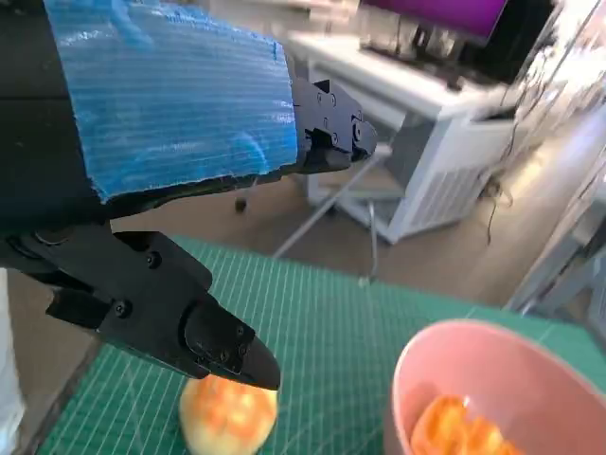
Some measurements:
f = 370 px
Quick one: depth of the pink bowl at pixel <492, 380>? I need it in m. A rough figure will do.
0.33m.
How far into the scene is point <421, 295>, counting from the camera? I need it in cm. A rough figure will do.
50cm.
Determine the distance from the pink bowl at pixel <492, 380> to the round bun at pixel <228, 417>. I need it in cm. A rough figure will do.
23cm.
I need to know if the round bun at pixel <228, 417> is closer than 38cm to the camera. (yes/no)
Yes.
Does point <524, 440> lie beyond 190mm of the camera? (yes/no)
Yes.
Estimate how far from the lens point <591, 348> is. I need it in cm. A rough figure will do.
49cm.
